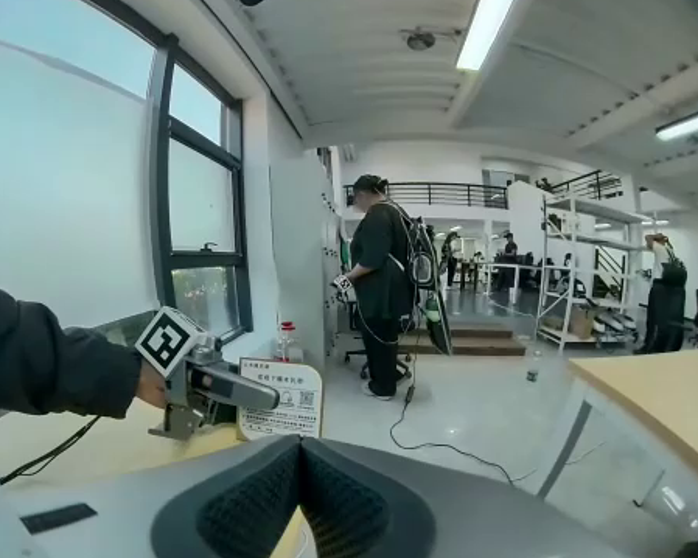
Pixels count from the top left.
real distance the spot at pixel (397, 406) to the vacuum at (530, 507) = vacuum not found
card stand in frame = yes
